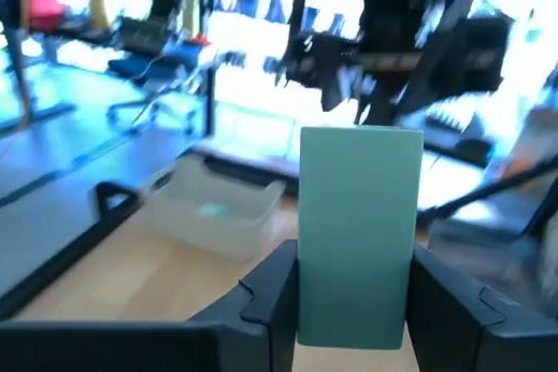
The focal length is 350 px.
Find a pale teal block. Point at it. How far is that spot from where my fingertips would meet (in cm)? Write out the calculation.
Where the fingertips would meet: at (349, 258), depth ≈ 11.0 cm
Pale teal block: at (360, 162), depth ≈ 8.9 cm
Forward = object depth - fingertip depth = 8.9 - 11.0 = -2.1 cm
Right of the fingertips ≈ 0.1 cm
Down from the fingertips ≈ -2.8 cm
Distance = sqrt(forward^2 + right^2 + down^2) = sqrt((-2.1)^2 + 0.1^2 + (-2.8)^2) = 3.5 cm
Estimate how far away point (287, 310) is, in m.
0.076
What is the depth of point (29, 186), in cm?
198.0
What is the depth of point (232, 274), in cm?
52.0
